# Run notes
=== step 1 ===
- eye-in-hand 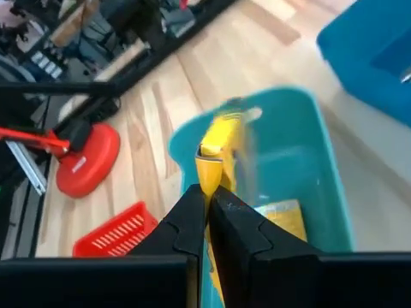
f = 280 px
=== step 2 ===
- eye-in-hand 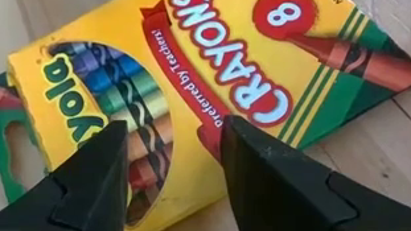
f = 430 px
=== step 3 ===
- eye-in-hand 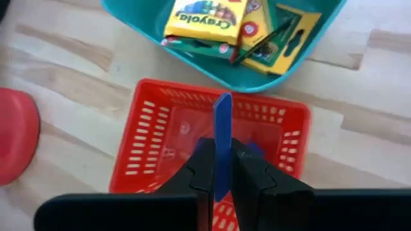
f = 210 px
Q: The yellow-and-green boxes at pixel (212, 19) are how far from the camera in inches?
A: 7.9
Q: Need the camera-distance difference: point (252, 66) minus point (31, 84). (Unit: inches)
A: -4.4
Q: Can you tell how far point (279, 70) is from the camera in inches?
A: 8.1
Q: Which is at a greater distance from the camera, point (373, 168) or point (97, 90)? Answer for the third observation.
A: point (97, 90)
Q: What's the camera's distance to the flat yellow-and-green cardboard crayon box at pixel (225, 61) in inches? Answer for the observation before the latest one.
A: 4.8
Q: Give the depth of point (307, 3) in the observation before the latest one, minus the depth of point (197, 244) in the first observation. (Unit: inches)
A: 2.5
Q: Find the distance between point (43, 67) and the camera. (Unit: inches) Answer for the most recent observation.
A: 13.0
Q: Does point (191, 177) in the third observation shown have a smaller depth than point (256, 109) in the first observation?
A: Yes.
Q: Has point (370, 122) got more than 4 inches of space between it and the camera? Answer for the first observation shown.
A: Yes.
